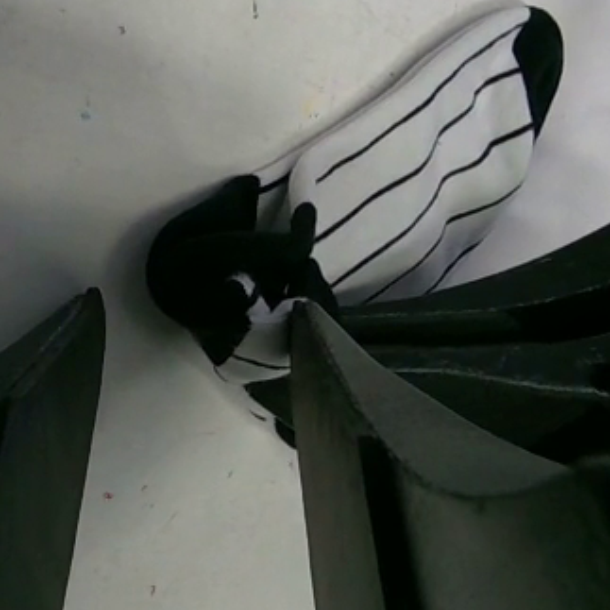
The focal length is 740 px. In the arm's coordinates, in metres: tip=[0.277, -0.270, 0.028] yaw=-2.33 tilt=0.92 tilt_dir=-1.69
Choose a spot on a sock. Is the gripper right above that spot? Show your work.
Sock: at (367, 216)
Where the gripper would land: (160, 296)
Offset right in the picture ≈ 0.076 m
Offset up in the picture ≈ -0.003 m
Picture right, in the arm's axes = (cos(yaw), sin(yaw)) = (cos(-2.33), sin(-2.33)) = (-0.688, -0.725)
Picture up, in the arm's axes = (-sin(yaw), cos(yaw)) = (0.725, -0.688)
Move = offset right * picture right + offset up * picture up = 0.076 * (-0.688, -0.725) + (-0.003) * (0.725, -0.688) = (-0.054, -0.053) m
Target = tip + move = (0.277, -0.270) + (-0.054, -0.053) = (0.223, -0.323) m
Distance to move = sqrt((-0.054)^2 + (-0.053)^2) = 0.076 m
Lined up (within 0.02 m)? 0.076 >= 0.02, so no
